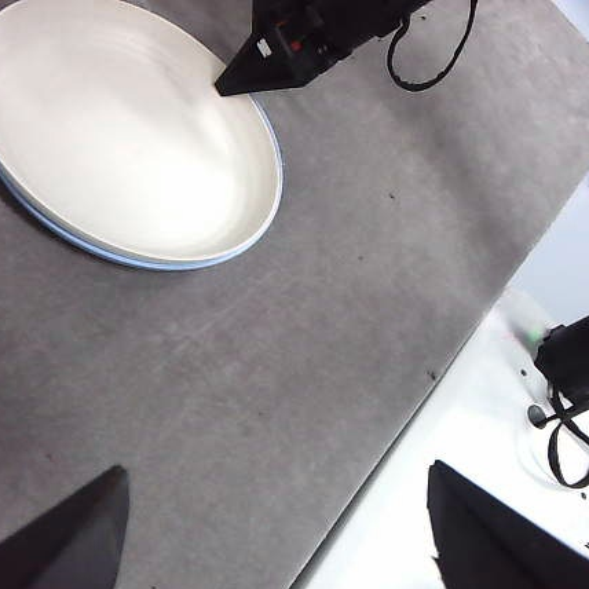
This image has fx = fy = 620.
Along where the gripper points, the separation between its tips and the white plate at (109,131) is 0.333 meters.
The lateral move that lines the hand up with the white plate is 0.115 meters left.
